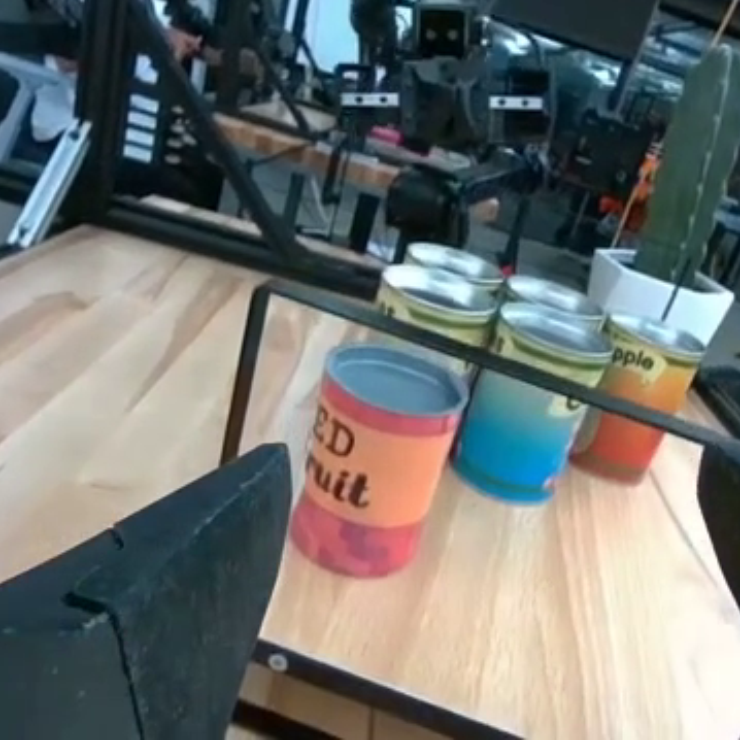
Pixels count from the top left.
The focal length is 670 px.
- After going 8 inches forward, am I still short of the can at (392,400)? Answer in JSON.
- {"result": false}
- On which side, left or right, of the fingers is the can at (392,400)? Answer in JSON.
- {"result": "left"}
